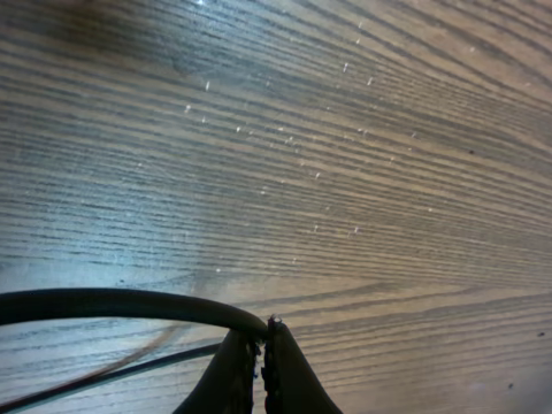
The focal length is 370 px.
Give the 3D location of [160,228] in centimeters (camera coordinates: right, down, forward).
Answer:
(-4.7, 0.9, 15.0)

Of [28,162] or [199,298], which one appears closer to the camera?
[28,162]

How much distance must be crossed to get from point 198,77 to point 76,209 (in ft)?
0.216

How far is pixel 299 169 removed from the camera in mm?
158

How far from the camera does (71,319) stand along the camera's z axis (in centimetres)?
15.5

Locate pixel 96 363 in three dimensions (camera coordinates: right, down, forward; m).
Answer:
(-0.083, 0.073, 0.169)

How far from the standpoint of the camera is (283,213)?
0.542ft

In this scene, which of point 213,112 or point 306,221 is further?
point 306,221

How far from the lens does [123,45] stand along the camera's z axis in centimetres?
11.7

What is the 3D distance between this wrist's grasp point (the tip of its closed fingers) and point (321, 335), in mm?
124

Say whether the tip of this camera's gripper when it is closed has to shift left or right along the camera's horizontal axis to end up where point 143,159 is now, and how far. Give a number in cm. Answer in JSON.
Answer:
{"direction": "left", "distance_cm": 4.5}

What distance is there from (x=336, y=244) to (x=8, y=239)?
0.448ft

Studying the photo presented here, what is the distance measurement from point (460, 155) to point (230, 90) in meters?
0.118

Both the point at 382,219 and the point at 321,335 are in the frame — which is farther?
the point at 321,335

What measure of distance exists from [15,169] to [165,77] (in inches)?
2.33

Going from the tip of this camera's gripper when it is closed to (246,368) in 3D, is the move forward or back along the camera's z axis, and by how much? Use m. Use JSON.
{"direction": "back", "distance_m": 0.025}

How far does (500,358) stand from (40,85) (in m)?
0.338

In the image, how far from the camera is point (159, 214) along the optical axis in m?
0.147

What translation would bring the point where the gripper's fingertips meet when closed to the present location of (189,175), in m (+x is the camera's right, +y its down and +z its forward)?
(-0.030, -0.046, 0.049)

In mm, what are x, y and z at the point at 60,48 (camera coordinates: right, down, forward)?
(-66, -49, 112)

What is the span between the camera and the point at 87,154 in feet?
0.421

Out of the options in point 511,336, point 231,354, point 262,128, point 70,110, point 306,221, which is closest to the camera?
point 231,354

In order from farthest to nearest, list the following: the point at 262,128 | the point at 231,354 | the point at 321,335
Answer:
the point at 321,335 > the point at 262,128 > the point at 231,354

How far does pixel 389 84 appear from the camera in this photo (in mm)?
154

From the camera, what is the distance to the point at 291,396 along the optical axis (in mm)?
58

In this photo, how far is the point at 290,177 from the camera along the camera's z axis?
6.23 inches
